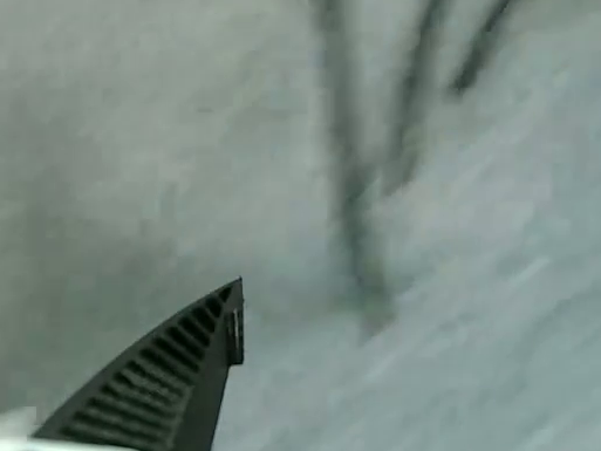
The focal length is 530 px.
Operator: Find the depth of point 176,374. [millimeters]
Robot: 99 millimeters.
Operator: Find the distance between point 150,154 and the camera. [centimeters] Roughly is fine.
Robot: 22 centimeters.
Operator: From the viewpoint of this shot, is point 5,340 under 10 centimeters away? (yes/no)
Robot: No.
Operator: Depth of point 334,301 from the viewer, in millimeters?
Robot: 198 millimeters.
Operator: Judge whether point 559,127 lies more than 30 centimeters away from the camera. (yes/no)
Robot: No.
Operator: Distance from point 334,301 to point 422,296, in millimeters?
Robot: 31 millimeters.
